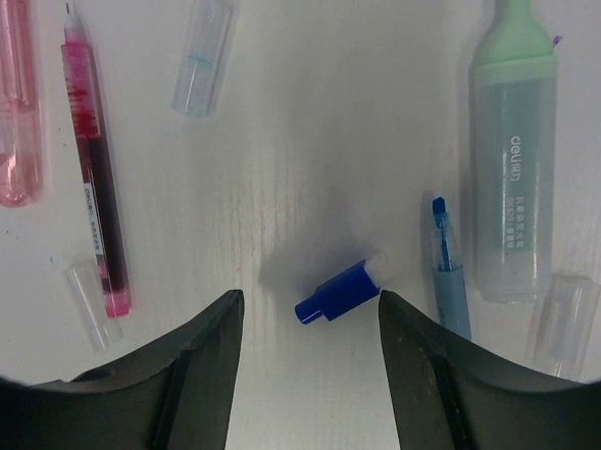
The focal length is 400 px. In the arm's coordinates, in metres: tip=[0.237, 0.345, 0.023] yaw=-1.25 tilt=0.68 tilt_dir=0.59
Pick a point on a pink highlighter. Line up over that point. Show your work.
Pink highlighter: pixel (12, 148)
Going straight down, the gripper lands at: (314, 295)
Error right in the image ≈ -0.123 m
Error up in the image ≈ 0.058 m
Image right, in the arm's axes = (cos(yaw), sin(yaw)) = (cos(-1.25), sin(-1.25)) = (0.315, -0.949)
Image up, in the arm's axes = (-sin(yaw), cos(yaw)) = (0.949, 0.315)
Move = error right * image right + error up * image up = -0.123 * (0.315, -0.949) + 0.058 * (0.949, 0.315) = (0.016, 0.135) m
New position = tip + move = (0.237, 0.345) + (0.016, 0.135) = (0.253, 0.480) m
Distance to move = sqrt(0.016^2 + 0.135^2) = 0.136 m
Already lined up (within 0.02 m)? 0.136 >= 0.02, so no
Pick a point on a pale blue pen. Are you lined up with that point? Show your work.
Pale blue pen: pixel (448, 269)
Going straight down, the gripper lands at: (314, 295)
Error right in the image ≈ 0.049 m
Error up in the image ≈ 0.012 m
Image right, in the arm's axes = (cos(yaw), sin(yaw)) = (cos(-1.25), sin(-1.25)) = (0.315, -0.949)
Image up, in the arm's axes = (-sin(yaw), cos(yaw)) = (0.949, 0.315)
Move = error right * image right + error up * image up = 0.049 * (0.315, -0.949) + 0.012 * (0.949, 0.315) = (0.027, -0.043) m
New position = tip + move = (0.237, 0.345) + (0.027, -0.043) = (0.264, 0.302) m
Distance to move = sqrt(0.027^2 + (-0.043)^2) = 0.051 m
Lined up (within 0.02 m)? 0.051 >= 0.02, so no
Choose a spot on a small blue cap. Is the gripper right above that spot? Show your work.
Small blue cap: pixel (353, 288)
Going straight down, the gripper lands at: (314, 295)
Error right in the image ≈ 0.015 m
Error up in the image ≈ 0.003 m
Image right, in the arm's axes = (cos(yaw), sin(yaw)) = (cos(-1.25), sin(-1.25)) = (0.315, -0.949)
Image up, in the arm's axes = (-sin(yaw), cos(yaw)) = (0.949, 0.315)
Move = error right * image right + error up * image up = 0.015 * (0.315, -0.949) + 0.003 * (0.949, 0.315) = (0.008, -0.013) m
New position = tip + move = (0.237, 0.345) + (0.008, -0.013) = (0.245, 0.332) m
Distance to move = sqrt(0.008^2 + (-0.013)^2) = 0.015 m
Lined up (within 0.02 m)? 0.015 < 0.02, so yes
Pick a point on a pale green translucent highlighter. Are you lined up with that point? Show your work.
Pale green translucent highlighter: pixel (516, 63)
Going straight down, the gripper lands at: (314, 295)
Error right in the image ≈ 0.065 m
Error up in the image ≈ 0.079 m
Image right, in the arm's axes = (cos(yaw), sin(yaw)) = (cos(-1.25), sin(-1.25)) = (0.315, -0.949)
Image up, in the arm's axes = (-sin(yaw), cos(yaw)) = (0.949, 0.315)
Move = error right * image right + error up * image up = 0.065 * (0.315, -0.949) + 0.079 * (0.949, 0.315) = (0.095, -0.037) m
New position = tip + move = (0.237, 0.345) + (0.095, -0.037) = (0.332, 0.308) m
Distance to move = sqrt(0.095^2 + (-0.037)^2) = 0.102 m
Lined up (within 0.02 m)? 0.102 >= 0.02, so no
